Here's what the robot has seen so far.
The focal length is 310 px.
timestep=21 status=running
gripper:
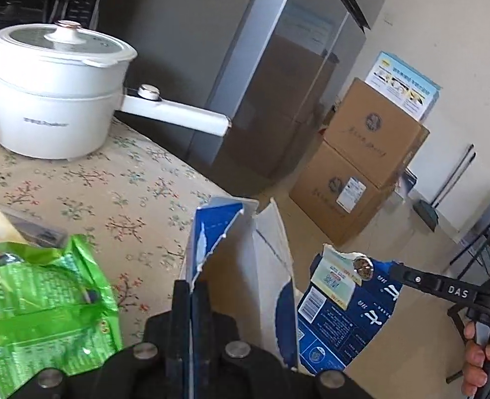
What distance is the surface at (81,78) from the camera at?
33.2cm
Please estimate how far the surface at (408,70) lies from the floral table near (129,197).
107.0cm
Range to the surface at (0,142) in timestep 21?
34.8cm
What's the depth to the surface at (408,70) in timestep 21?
95.3cm
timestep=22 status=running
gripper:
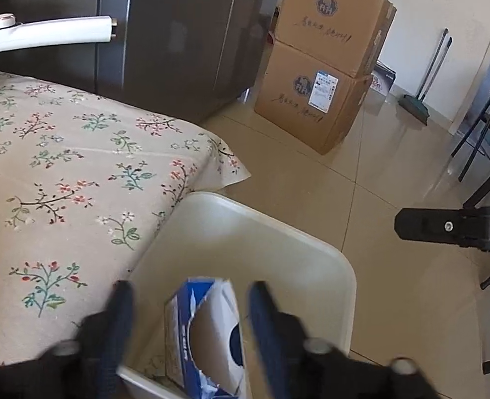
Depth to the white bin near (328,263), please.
34.8cm
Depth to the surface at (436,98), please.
208.8cm
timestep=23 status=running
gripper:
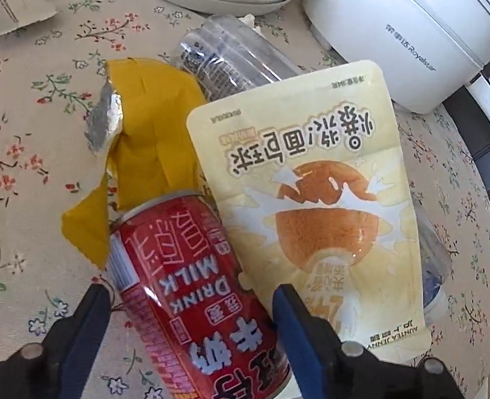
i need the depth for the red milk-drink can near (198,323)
9.3cm
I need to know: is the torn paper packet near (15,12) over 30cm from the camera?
no
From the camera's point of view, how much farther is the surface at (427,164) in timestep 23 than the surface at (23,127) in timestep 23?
15.1cm
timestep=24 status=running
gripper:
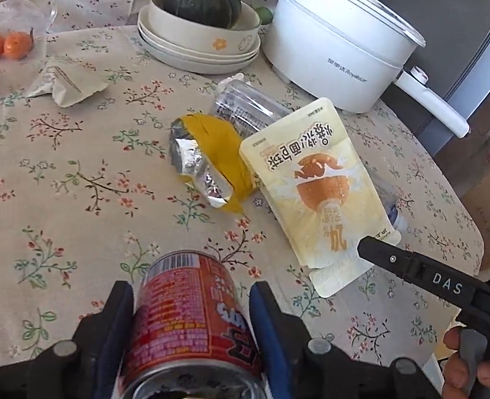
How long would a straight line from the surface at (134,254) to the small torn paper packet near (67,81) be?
19.5cm
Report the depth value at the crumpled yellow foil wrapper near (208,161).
23.2cm
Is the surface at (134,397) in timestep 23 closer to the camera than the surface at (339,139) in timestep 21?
yes
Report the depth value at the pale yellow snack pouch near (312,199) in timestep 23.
13.3cm
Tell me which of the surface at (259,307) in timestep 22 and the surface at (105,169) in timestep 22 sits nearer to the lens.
the surface at (259,307) in timestep 22
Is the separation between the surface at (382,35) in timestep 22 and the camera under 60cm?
no
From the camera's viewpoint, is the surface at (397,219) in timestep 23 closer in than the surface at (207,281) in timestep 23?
no
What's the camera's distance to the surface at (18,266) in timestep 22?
16.5cm
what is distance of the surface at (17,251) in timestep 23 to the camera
11.5cm
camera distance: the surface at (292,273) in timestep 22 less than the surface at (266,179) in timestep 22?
yes
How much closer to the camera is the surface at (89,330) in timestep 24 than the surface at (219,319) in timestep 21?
2.2cm
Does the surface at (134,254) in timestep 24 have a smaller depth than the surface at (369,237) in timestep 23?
no
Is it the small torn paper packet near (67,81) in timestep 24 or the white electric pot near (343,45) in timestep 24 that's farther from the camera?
the white electric pot
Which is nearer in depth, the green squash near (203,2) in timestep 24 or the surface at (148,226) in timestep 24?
the surface at (148,226) in timestep 24
